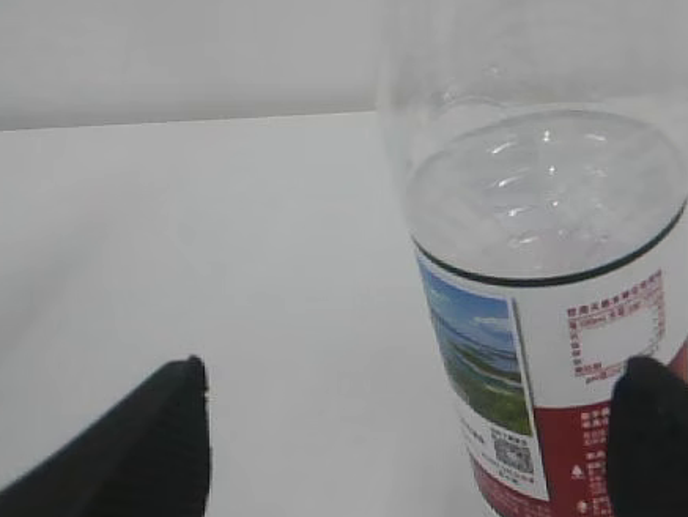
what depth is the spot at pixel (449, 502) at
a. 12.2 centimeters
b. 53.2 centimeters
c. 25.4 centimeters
c.
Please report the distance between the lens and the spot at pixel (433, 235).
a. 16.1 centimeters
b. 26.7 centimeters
a.
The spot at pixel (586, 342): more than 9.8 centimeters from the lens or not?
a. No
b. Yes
b.
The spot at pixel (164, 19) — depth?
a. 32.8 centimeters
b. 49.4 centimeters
b.
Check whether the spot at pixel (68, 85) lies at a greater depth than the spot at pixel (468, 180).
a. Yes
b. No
a.
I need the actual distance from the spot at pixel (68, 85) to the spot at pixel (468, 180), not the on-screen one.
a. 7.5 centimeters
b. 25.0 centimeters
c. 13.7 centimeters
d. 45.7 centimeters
d.
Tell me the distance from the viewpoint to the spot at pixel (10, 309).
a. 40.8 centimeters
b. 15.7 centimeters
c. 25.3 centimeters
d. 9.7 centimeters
a.
